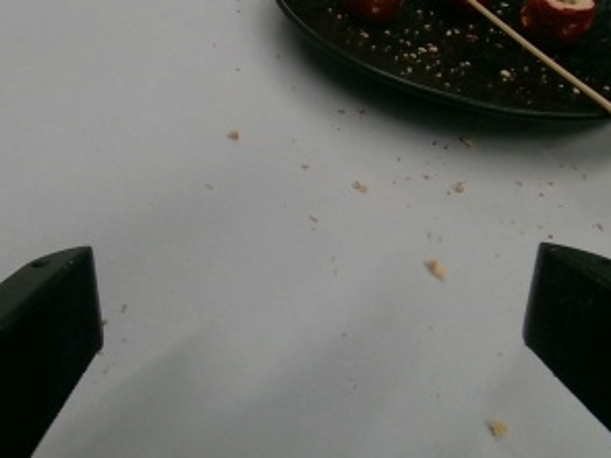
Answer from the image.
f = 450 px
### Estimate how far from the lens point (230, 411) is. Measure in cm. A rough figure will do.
11 centimeters

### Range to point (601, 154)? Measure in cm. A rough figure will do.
20 centimeters

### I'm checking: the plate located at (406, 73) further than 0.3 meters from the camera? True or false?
false

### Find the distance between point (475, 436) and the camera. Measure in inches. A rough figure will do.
5 inches

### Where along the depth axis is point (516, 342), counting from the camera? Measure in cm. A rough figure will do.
14 centimeters

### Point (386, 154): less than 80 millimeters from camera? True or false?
false

